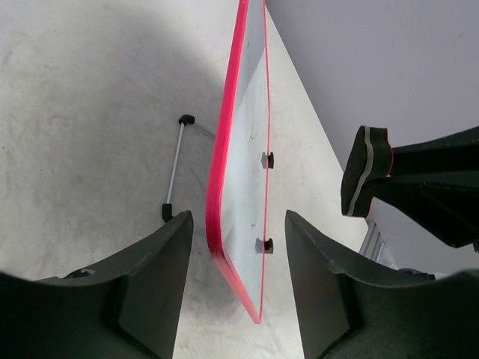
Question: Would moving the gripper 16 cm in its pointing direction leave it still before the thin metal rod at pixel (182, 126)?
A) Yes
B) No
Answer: A) Yes

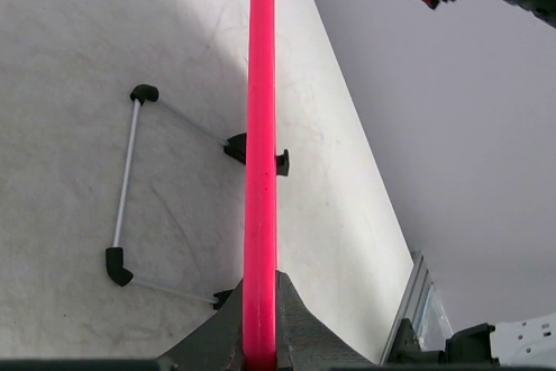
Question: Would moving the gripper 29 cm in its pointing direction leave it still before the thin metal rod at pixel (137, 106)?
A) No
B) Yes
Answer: A) No

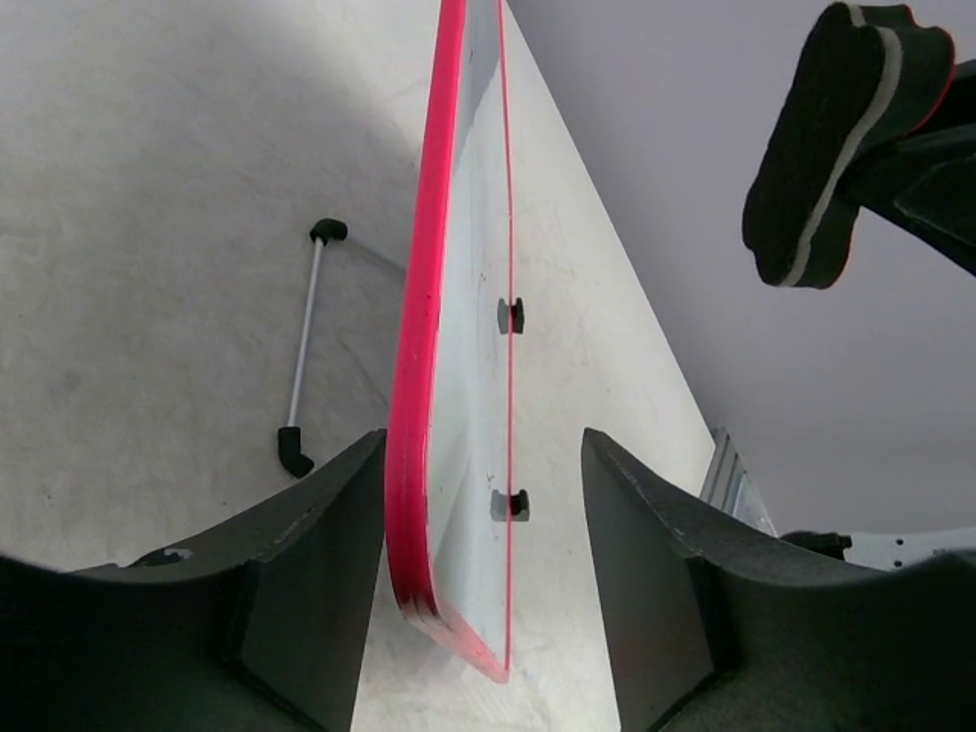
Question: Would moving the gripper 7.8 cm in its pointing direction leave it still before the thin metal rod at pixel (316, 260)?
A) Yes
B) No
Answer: A) Yes

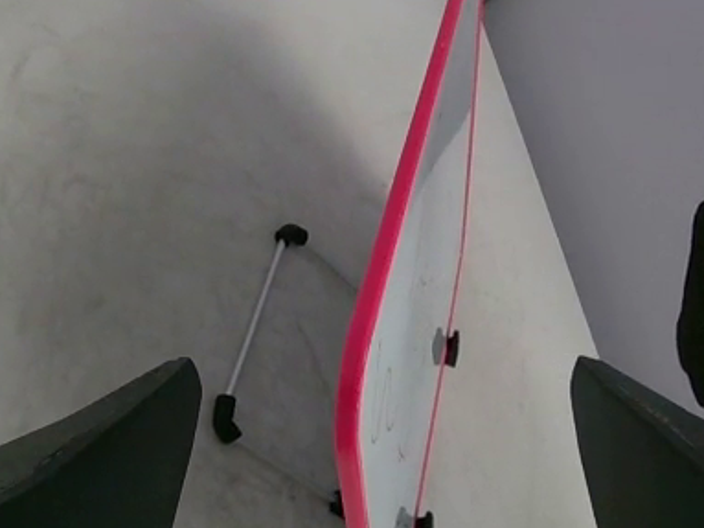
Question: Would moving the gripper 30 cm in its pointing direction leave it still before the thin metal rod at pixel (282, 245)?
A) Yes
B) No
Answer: B) No

